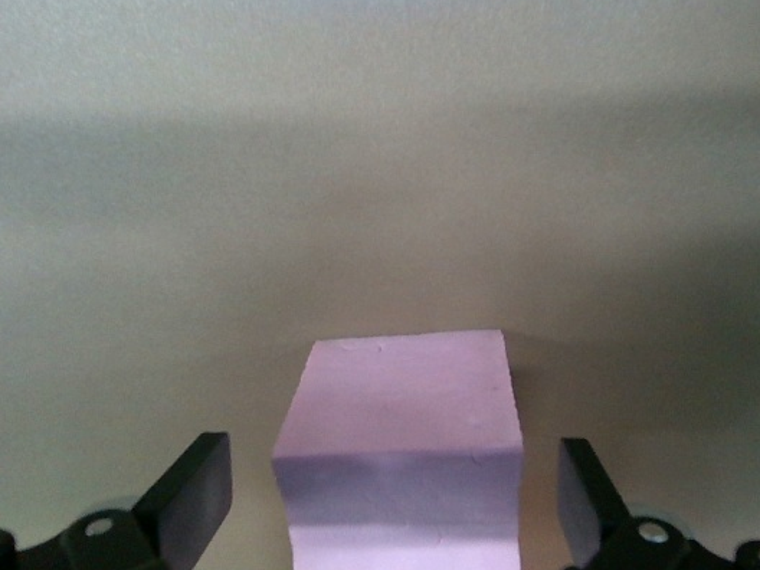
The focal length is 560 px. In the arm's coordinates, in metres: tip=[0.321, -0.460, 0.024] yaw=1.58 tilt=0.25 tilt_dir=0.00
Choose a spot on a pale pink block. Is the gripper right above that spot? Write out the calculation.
Pale pink block: pixel (397, 465)
Going straight down, the gripper lands at: (395, 466)
Gap right in the image ≈ 0.003 m
Gap up in the image ≈ 0.020 m
Image right, in the arm's axes = (cos(yaw), sin(yaw)) = (cos(1.58), sin(1.58)) = (-0.009, 1.000)
Image up, in the arm's axes = (-sin(yaw), cos(yaw)) = (-1.000, -0.009)
Move = gap right · image right + gap up · image up = 0.003 · (-0.009, 1.000) + 0.020 · (-1.000, -0.009) = (-0.020, 0.003) m
New position = tip + move = (0.321, -0.460) + (-0.020, 0.003) = (0.301, -0.457) m
Distance to move = √((-0.020)² + 0.003²) = 0.02022 m
Lined up (within 0.02 m)? 0.02022 ≥ 0.02, so no
